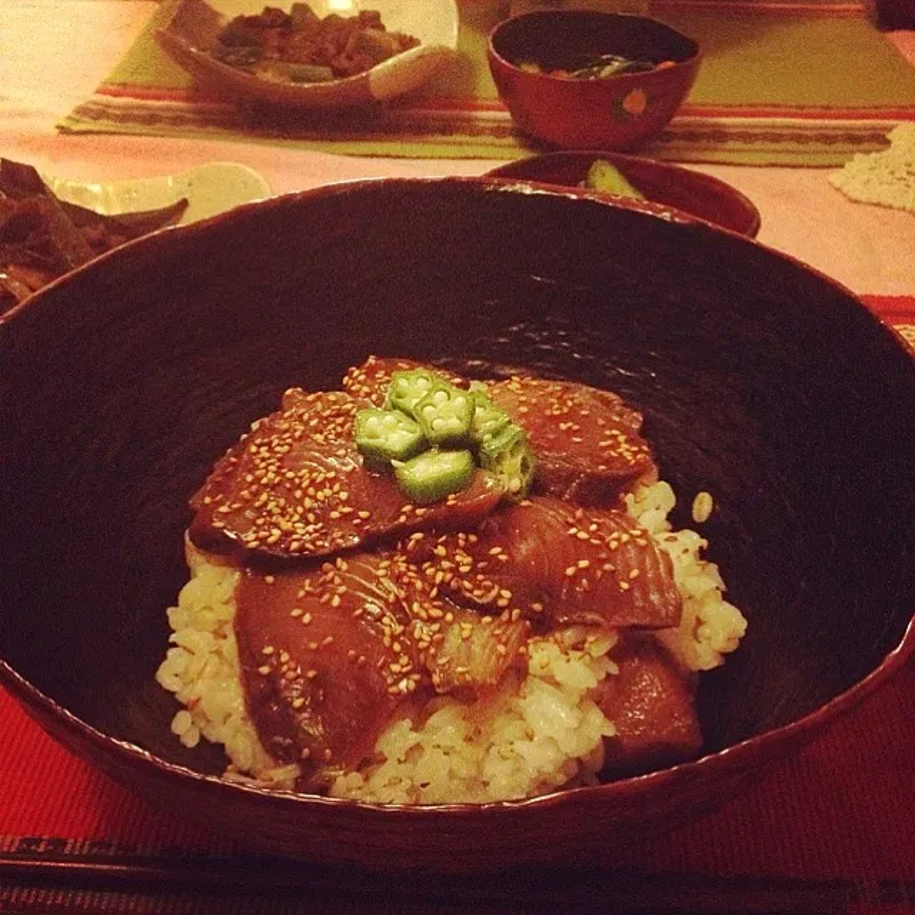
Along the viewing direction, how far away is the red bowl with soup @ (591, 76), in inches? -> About 31.5 in.
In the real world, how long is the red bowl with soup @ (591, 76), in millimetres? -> About 115 mm.
